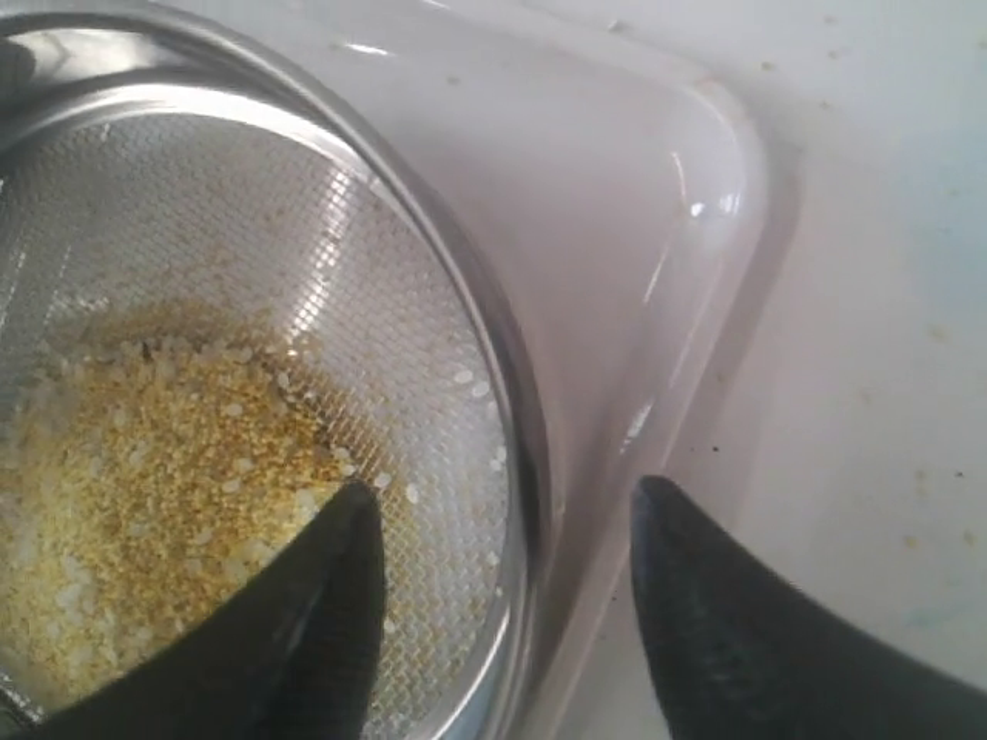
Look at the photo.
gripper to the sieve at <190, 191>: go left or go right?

left

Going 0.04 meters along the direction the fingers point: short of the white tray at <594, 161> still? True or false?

true

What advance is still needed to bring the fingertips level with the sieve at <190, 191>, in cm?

9.6 centimeters

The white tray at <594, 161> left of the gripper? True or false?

false

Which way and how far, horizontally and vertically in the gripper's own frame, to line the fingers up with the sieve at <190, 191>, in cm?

left: 7.7 centimeters, up: 4.1 centimeters

